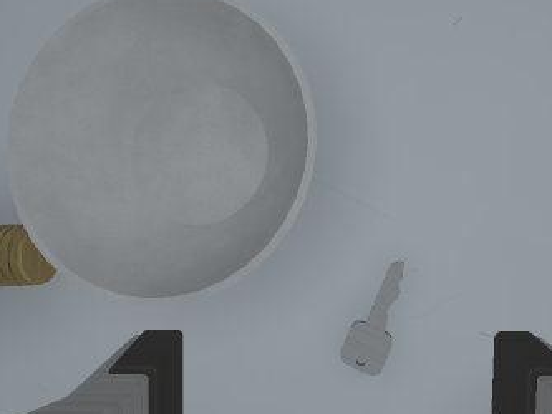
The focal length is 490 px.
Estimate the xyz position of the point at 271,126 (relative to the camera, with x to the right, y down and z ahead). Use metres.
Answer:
(-0.002, -0.035, 0.212)

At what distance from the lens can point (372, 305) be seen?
209 mm

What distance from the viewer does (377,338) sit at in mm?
205

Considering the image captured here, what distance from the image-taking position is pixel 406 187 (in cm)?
20.6

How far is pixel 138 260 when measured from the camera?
0.209 meters

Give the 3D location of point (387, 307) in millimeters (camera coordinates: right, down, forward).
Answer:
(47, 41, 204)

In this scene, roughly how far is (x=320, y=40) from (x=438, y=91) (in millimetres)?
57

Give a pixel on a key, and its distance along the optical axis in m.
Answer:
(372, 330), 0.205 m

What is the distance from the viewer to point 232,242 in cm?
20.7

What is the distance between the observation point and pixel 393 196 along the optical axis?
0.207 meters

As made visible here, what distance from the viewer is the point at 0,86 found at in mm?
253

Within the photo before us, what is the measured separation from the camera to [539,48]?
7.59 inches
